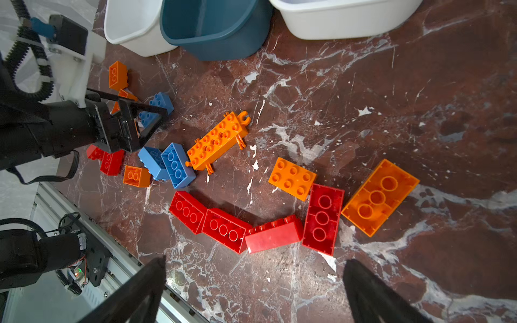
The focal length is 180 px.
The separation between the fingertips and the red bricks at x=223, y=229 measures 16 centimetres.
